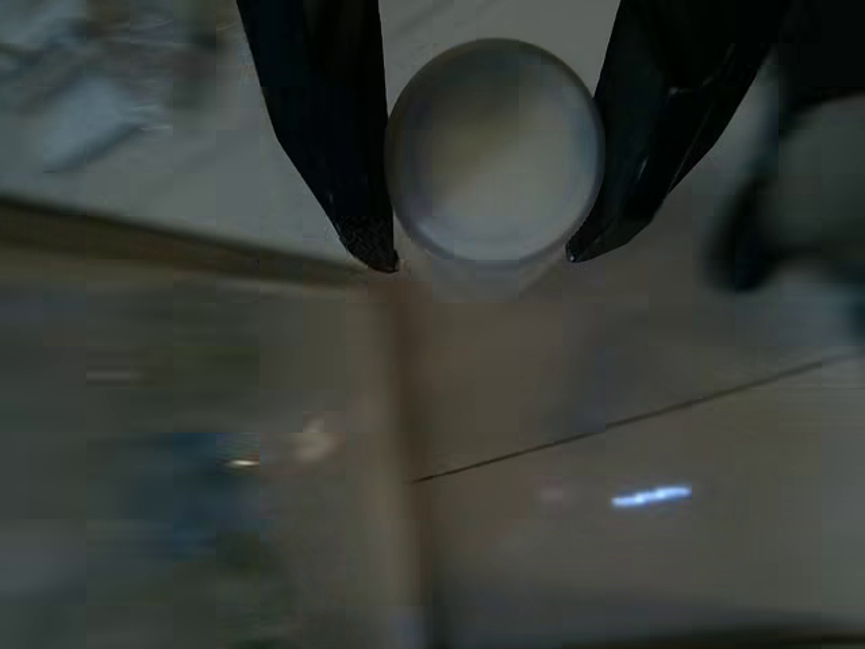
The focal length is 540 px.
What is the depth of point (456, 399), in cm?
85.6
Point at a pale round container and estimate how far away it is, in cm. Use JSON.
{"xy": [493, 149], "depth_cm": 8.5}
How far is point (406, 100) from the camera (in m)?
0.08
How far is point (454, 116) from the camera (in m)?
0.08
